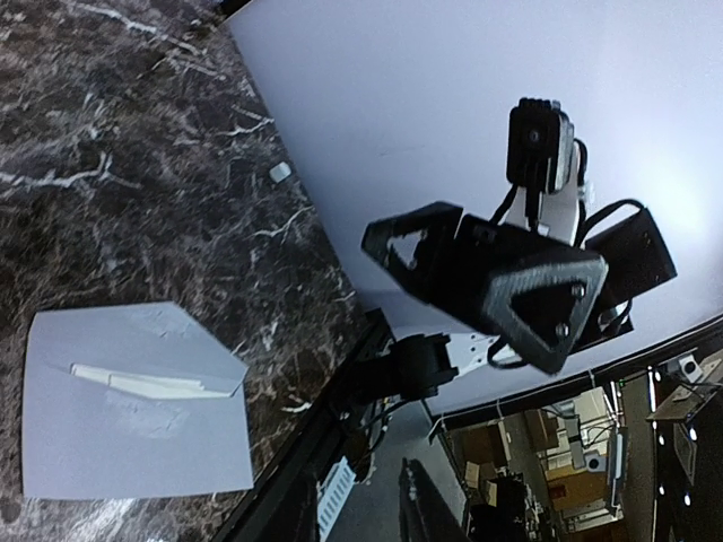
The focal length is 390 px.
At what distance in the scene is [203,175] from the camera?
43.8 cm

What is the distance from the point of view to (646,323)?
602mm

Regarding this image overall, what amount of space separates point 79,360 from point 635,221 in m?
0.416

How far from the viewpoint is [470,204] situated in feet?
2.174

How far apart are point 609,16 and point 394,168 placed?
0.508m

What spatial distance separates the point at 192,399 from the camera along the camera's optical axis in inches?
12.29

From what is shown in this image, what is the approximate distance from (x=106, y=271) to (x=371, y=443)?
44.0 cm

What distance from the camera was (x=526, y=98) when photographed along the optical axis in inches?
7.72

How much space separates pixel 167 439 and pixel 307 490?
25.7 centimetres

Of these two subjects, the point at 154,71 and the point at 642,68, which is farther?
the point at 642,68

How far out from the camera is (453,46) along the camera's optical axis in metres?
0.591

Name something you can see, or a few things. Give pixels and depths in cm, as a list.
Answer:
- strip (147,382): 27.9 cm

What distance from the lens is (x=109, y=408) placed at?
23.9cm

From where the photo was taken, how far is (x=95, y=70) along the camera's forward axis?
0.316 meters

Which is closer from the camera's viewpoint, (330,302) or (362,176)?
(330,302)

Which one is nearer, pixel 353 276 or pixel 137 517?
pixel 137 517

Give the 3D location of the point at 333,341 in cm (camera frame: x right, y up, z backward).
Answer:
(-2.7, -10.3, -57.1)

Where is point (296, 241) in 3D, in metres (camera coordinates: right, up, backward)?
(-0.084, 0.048, -0.584)
